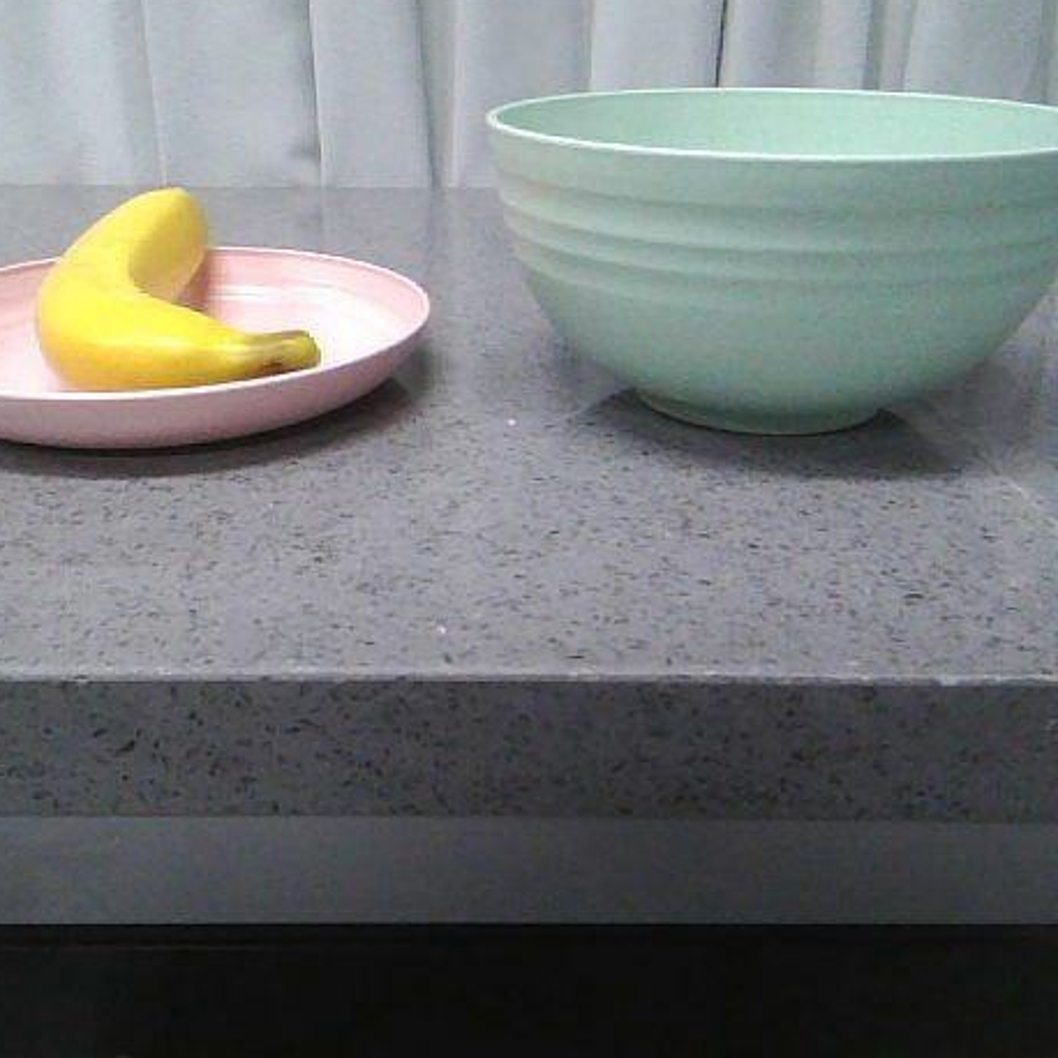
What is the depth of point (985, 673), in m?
0.25
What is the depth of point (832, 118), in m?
0.46
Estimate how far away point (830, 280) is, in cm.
30.6
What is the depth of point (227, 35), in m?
0.79
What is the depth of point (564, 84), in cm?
82.4
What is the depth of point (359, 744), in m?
0.26
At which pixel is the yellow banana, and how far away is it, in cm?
(109, 315), 35.8 cm
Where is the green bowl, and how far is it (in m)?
(733, 259), 0.308 m
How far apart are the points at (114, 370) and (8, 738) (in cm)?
13.2
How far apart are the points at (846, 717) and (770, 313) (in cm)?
11.7
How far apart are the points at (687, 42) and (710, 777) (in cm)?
65.9
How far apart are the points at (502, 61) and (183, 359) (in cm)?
53.8
